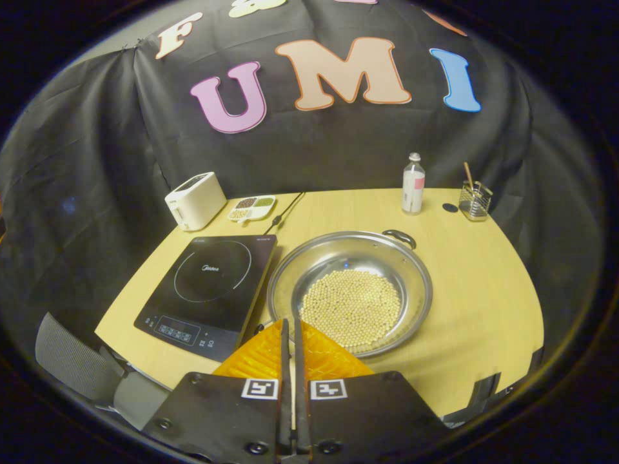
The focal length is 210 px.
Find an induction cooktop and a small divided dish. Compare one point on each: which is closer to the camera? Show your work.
Induction cooktop: pixel (211, 283), depth: about 39.0 cm
Small divided dish: pixel (252, 207), depth: about 69.9 cm
Compare the depths: 39.0 < 69.9
Answer: induction cooktop
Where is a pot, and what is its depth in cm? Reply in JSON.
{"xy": [350, 291], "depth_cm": 37.7}
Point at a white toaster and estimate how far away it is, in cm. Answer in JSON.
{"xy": [194, 201], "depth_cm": 61.8}
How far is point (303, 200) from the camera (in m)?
0.71
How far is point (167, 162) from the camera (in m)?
0.74
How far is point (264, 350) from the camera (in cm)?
9.7
